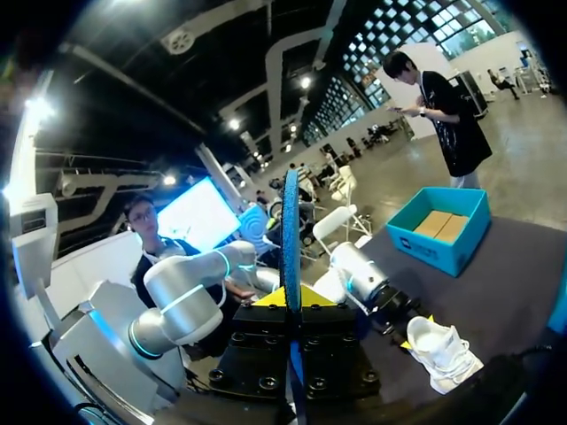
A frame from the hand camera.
### Can you tell how much farther the camera is from pixel (229, 188) than from pixel (267, 69)? (in metres)
1.81 m

### Which sits closer to the camera, pixel (345, 88) or pixel (278, 282), in this frame?
Pixel (278, 282)

### Which one is deeper in the image, pixel (372, 201) or pixel (235, 127)?
Pixel (235, 127)

### please estimate depth for pixel (244, 163)
(in metres)
6.93 m

